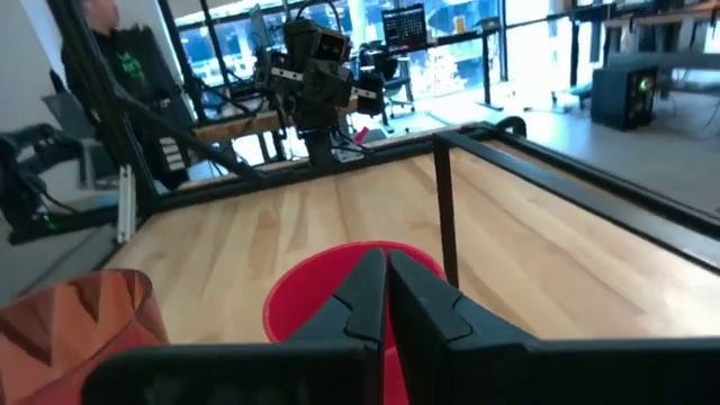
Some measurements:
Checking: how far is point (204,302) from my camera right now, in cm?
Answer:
Looking through the camera, point (204,302) is about 42.5 cm away.
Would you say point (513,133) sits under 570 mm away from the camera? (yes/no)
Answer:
No
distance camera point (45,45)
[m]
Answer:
Point (45,45) lies at roughly 3.184 m from the camera.
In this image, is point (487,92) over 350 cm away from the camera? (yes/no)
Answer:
Yes
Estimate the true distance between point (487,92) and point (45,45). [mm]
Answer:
Point (487,92) and point (45,45) sit about 4763 mm from each other.
